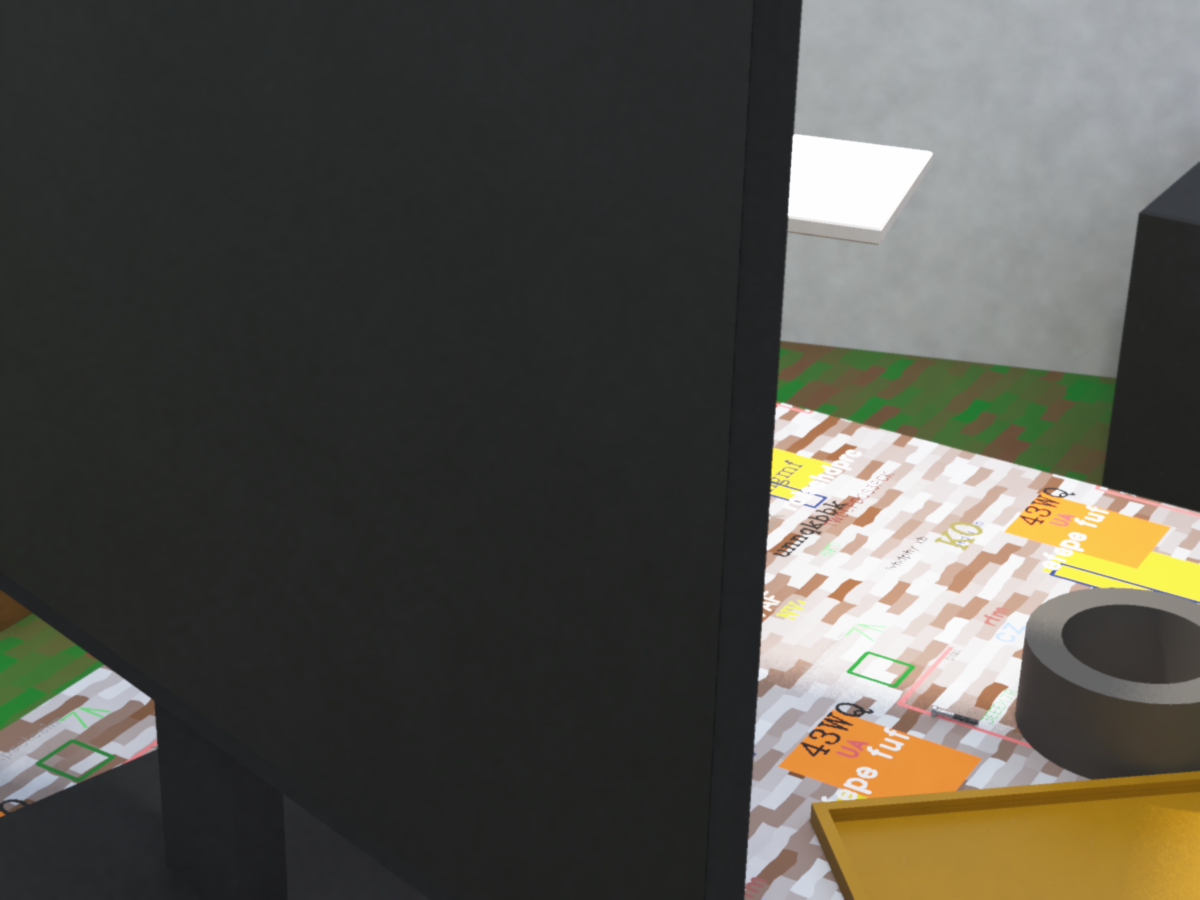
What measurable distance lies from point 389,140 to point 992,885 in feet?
1.578

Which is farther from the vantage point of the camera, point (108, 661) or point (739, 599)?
point (108, 661)

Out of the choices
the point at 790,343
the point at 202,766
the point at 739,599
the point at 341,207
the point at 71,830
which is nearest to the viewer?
the point at 739,599

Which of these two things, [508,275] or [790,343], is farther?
[790,343]

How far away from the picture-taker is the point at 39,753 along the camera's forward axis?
1081 mm

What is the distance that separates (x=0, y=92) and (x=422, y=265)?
0.843ft

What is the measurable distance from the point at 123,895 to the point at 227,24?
407mm

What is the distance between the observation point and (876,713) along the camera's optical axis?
113.2 cm

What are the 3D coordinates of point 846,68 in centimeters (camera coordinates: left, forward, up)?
(-38.1, 349.3, 59.0)

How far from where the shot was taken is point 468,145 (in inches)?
26.49

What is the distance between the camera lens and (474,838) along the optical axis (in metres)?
0.780

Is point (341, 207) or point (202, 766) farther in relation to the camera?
point (202, 766)

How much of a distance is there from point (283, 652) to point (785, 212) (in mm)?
326

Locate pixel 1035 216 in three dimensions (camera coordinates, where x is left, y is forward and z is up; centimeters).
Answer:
(-68.0, 352.5, 36.5)

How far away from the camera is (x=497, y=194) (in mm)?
669

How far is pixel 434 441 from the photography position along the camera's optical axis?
0.729 m

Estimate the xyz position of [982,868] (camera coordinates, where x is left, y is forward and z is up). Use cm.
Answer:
(-17.2, 101.2, -18.8)

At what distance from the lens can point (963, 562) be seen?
1277mm

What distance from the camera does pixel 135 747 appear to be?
1.088m

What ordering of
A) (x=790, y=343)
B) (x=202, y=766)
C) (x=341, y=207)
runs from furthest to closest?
(x=790, y=343), (x=202, y=766), (x=341, y=207)

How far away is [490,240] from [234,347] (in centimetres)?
16.0

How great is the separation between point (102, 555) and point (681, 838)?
13.13 inches

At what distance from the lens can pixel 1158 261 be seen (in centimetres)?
303.4
